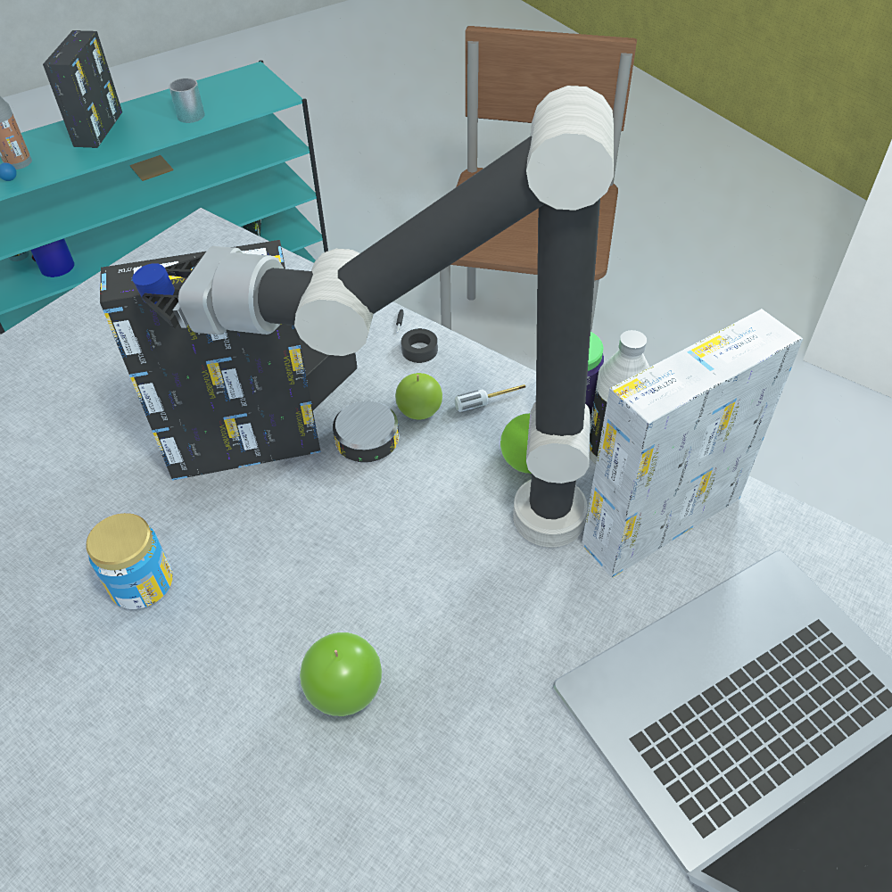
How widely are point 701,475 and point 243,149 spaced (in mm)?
1804

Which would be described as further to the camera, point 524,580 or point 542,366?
point 524,580

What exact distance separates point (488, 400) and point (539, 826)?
553mm

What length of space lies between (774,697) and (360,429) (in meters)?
0.575

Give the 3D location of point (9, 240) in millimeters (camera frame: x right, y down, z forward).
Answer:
(-1045, -492, 2088)

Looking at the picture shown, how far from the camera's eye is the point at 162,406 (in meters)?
1.021

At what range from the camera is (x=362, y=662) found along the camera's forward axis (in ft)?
2.861

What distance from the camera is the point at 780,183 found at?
10.481ft

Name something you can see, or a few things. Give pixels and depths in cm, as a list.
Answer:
- screwdriver (478,399): 117.7 cm

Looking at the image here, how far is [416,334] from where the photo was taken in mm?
1267

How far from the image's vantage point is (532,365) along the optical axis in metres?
2.594

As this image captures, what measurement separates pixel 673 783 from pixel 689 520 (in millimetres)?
311

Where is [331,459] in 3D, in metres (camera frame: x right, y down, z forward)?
(-0.149, 0.018, 1.137)

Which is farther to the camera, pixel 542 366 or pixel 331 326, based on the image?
pixel 542 366

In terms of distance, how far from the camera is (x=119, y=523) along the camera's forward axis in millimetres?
959

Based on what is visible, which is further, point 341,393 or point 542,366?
point 341,393

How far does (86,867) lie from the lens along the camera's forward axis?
81.7cm

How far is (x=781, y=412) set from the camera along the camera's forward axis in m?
2.454
